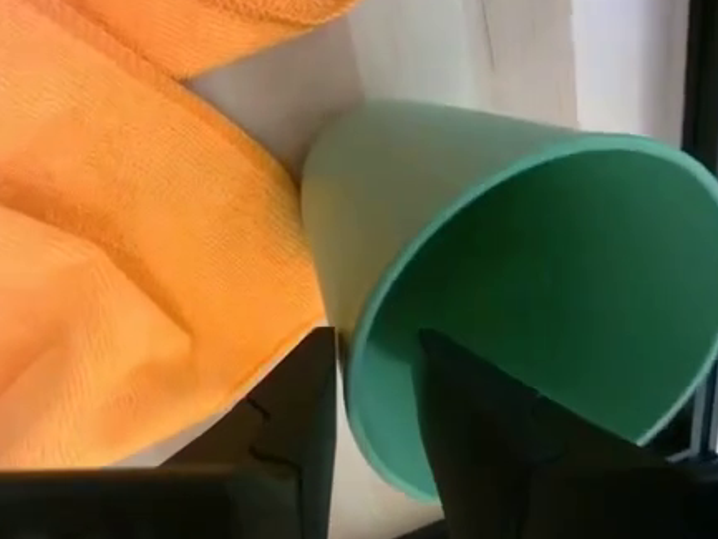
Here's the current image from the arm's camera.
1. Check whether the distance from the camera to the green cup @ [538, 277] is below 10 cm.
No
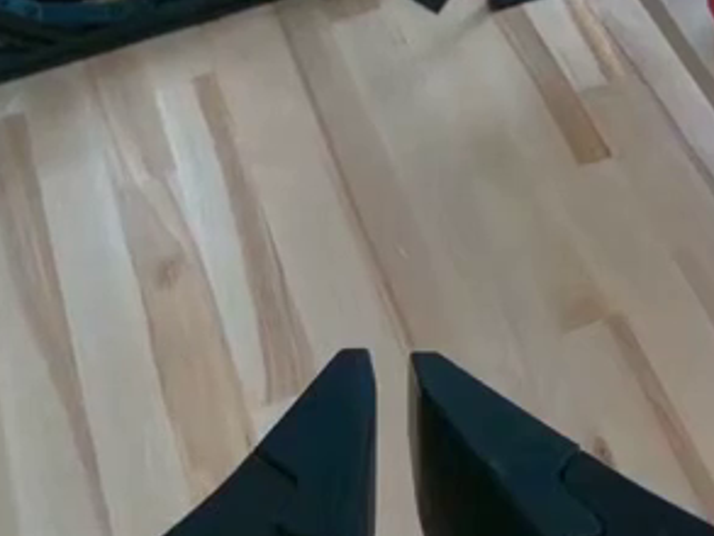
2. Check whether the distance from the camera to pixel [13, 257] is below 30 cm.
No
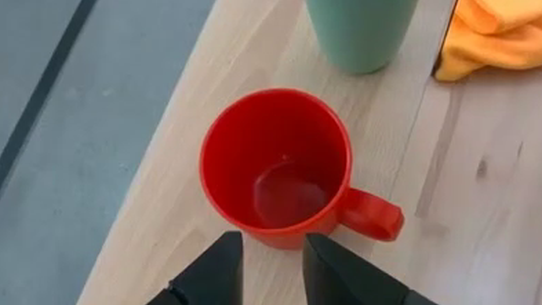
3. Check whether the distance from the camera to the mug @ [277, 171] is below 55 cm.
Yes
